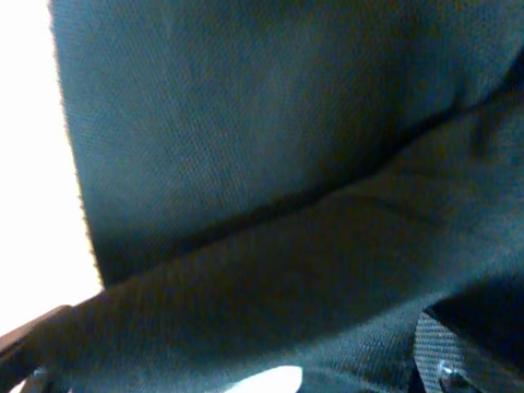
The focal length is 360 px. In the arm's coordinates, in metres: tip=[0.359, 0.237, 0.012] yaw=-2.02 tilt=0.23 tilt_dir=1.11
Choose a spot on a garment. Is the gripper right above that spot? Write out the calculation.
Garment: pixel (335, 153)
Where the gripper would land: (245, 324)
Gap right in the picture ≈ 0.019 m
Gap up in the picture ≈ 0.044 m
Picture right, in the arm's axes = (cos(yaw), sin(yaw)) = (cos(-2.02), sin(-2.02)) = (-0.434, -0.901)
Picture up, in the arm's axes = (-sin(yaw), cos(yaw)) = (0.901, -0.434)
Move = gap right × picture right + gap up × picture up = 0.019 × (-0.434, -0.901) + 0.044 × (0.901, -0.434) = (0.031, -0.036) m
Target = tip + move = (0.359, 0.237) + (0.031, -0.036) = (0.390, 0.201) m
Distance to move = √(0.031² + (-0.036)²) = 0.048 m
Lined up (within 0.02 m)? 0.048 ≥ 0.02, so no
